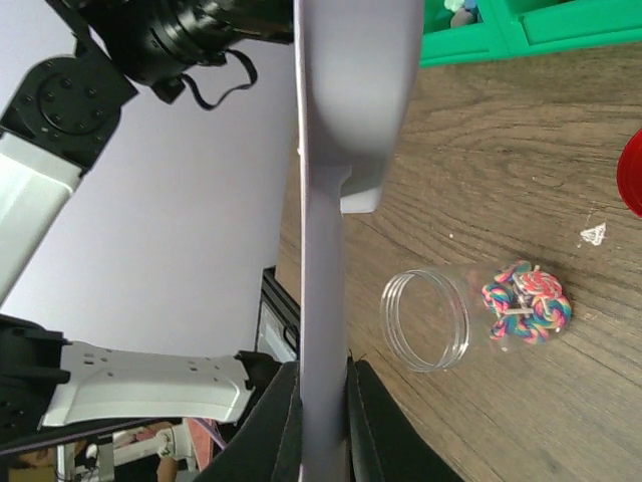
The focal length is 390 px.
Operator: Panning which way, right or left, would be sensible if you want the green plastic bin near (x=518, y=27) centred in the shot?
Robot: Right
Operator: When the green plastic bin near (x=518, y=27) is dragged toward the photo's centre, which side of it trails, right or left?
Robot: Right
